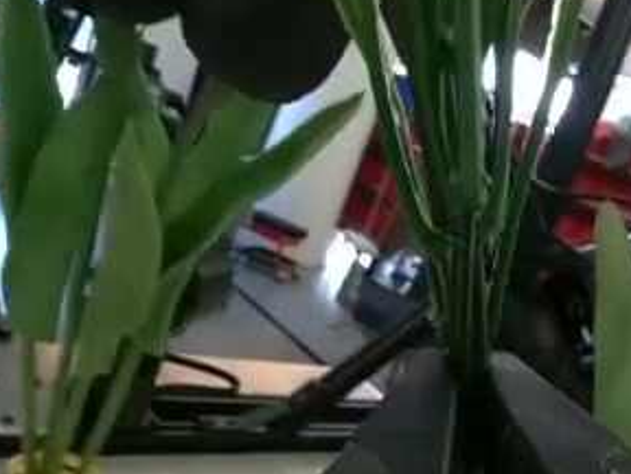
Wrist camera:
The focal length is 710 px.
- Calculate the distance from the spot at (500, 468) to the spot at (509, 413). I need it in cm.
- ~0.7 cm.
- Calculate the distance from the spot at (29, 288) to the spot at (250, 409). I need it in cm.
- ~41.6 cm.
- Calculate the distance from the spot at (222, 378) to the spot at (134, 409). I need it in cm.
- ~12.8 cm.
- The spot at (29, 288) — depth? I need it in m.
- ~0.222 m.
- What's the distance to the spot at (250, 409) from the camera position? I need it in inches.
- ~24.2 in.
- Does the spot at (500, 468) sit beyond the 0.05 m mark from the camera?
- Yep.
